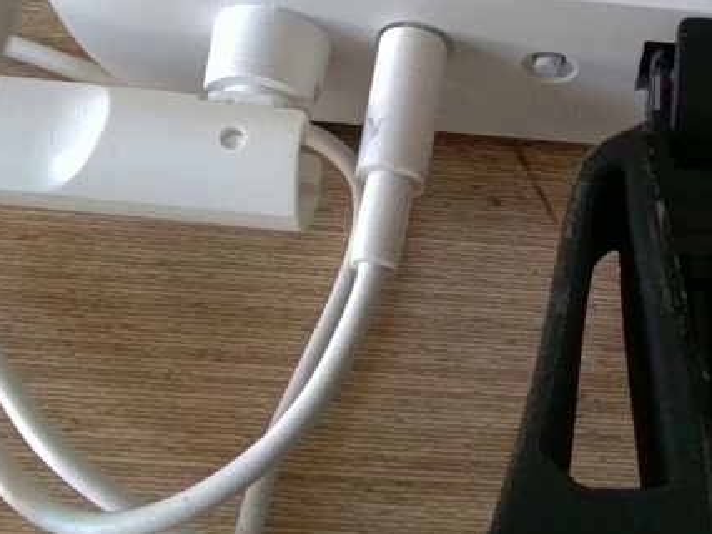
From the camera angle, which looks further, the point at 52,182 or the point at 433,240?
the point at 433,240

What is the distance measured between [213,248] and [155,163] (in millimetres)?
31

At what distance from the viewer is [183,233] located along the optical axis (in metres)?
0.16

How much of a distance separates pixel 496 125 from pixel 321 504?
5.5cm

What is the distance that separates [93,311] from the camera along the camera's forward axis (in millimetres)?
152

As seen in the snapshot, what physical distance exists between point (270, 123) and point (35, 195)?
0.087 ft

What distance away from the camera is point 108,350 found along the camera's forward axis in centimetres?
15.0

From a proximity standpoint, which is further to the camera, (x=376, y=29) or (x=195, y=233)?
(x=195, y=233)

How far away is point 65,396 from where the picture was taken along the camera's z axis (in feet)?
0.49

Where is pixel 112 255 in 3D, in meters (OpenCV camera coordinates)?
(-0.031, -0.002, 0.156)

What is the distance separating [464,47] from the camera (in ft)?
0.43

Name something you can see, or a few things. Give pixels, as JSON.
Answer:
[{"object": "ethernet cable", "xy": [707, 87]}]

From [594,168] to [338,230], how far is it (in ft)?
0.15

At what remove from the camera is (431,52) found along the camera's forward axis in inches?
5.13

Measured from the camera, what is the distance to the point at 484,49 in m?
0.13

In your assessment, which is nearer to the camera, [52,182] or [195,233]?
[52,182]

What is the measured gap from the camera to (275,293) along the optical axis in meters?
0.15

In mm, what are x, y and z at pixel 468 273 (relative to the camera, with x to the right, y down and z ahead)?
(15, 1, 147)
